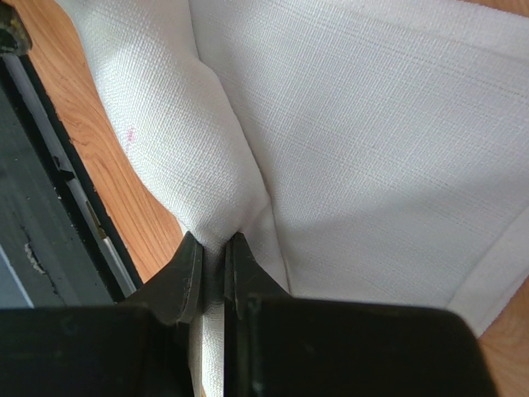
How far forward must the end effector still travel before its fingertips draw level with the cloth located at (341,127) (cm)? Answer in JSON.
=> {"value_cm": 1.4}
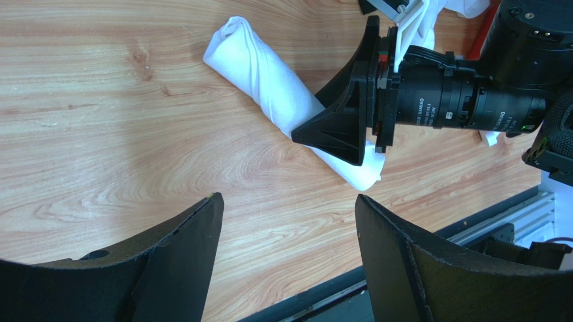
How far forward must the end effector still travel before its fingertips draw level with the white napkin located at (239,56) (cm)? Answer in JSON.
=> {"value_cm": 16.5}
